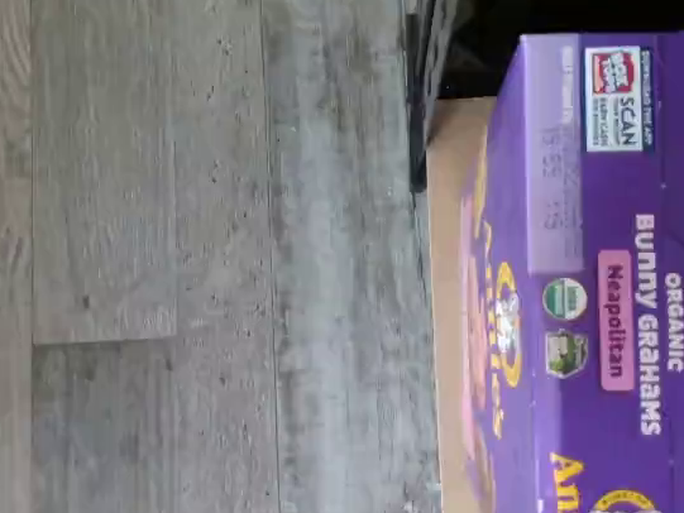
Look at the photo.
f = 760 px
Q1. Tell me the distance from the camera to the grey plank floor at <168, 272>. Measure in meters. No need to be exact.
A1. 0.46

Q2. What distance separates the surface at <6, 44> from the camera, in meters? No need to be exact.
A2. 0.48

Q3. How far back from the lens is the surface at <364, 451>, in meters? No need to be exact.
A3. 0.44

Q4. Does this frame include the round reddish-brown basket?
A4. no

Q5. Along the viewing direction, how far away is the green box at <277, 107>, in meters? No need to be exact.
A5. no green box visible

